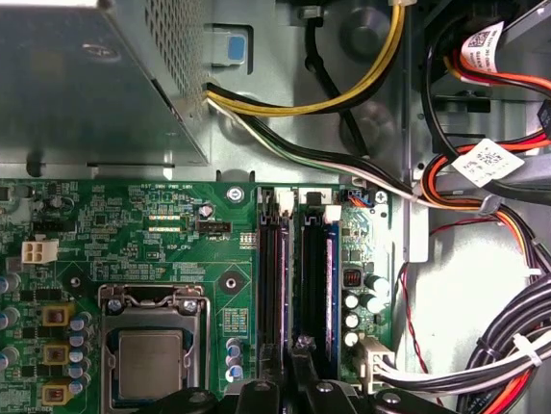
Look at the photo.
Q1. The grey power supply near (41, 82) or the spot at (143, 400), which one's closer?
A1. The grey power supply near (41, 82) sits closer.

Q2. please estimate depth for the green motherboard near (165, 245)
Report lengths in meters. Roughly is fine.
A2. The green motherboard near (165, 245) sits about 0.18 meters away.

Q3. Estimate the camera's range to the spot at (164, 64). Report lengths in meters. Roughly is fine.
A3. It's 0.08 meters away.

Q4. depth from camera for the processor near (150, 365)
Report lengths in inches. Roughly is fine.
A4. That's 7 inches.

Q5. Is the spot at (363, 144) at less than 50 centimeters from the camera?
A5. yes

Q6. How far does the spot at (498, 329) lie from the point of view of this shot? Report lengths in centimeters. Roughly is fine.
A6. I'd estimate 15 centimeters.

